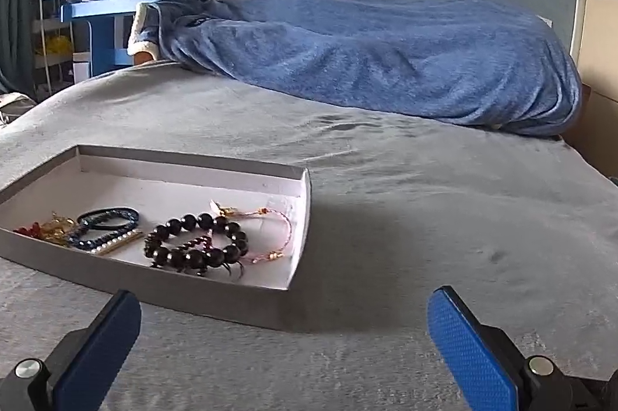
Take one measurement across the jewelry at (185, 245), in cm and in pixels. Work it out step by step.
Real span ≈ 8.5 cm
Edges: (143, 249), (247, 240)
Span in pixels = √((247 − 143)² + (249 − 240)²) = 104 px
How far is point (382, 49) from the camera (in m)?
0.923
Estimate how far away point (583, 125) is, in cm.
105.8
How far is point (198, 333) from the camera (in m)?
0.217
